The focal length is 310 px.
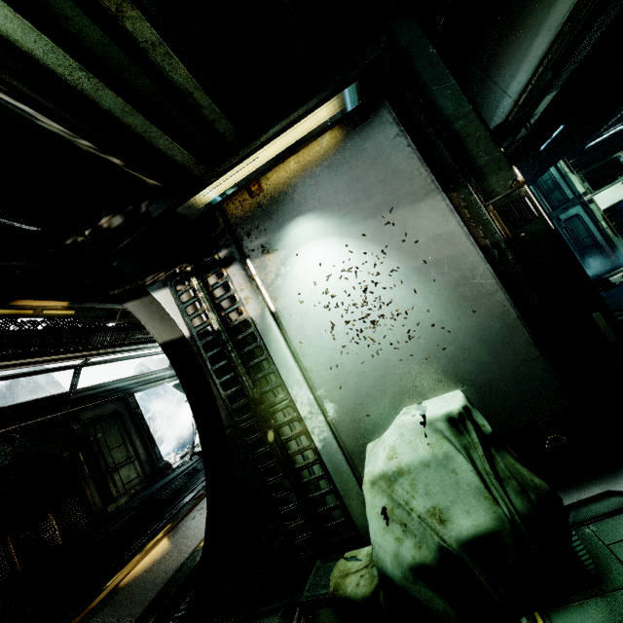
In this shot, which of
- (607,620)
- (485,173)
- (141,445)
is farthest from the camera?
(141,445)

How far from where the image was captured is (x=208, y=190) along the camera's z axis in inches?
97.9

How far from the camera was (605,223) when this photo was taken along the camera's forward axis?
36.4ft

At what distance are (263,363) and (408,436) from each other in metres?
1.31

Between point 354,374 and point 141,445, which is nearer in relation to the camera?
point 354,374

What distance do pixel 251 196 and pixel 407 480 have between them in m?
2.37

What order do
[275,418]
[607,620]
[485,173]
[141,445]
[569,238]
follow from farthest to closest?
[569,238] → [141,445] → [275,418] → [485,173] → [607,620]

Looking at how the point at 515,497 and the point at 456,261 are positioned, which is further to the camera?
the point at 456,261

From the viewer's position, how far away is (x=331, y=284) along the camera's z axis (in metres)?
2.49

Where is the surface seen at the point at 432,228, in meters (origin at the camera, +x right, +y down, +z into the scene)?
(0.90, -0.62, 2.31)

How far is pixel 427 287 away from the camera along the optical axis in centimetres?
232

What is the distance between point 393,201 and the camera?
2383 millimetres

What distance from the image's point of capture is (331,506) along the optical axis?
8.08 feet

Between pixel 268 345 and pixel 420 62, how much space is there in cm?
247

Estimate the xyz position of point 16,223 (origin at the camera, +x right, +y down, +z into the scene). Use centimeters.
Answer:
(-307, -92, 324)

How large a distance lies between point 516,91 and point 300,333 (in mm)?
5248

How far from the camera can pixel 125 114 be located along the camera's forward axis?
1.65 meters

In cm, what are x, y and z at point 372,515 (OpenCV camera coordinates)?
(33, 110, 168)

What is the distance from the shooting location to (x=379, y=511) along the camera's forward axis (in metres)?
1.67

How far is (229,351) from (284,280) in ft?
2.57

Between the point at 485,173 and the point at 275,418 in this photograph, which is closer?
the point at 485,173

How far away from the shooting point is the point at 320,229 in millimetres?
2514

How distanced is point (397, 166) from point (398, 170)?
1.2 inches
